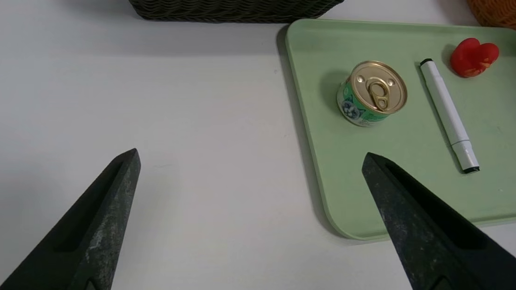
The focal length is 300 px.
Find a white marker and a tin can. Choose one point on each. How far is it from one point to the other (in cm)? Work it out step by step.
White marker: pixel (446, 114), depth ≈ 35.5 cm
Tin can: pixel (372, 93), depth ≈ 31.3 cm
Gap across the image ≈ 11.1 cm
Depth gap = 35.5 − 31.3 = 4.2 cm
Straight-line distance = √(gap across the image² + depth gap²) = √(11.1² + 4.2²) = 11.9 cm
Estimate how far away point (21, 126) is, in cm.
27.2
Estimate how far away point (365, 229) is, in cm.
29.6
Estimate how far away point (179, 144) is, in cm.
29.3
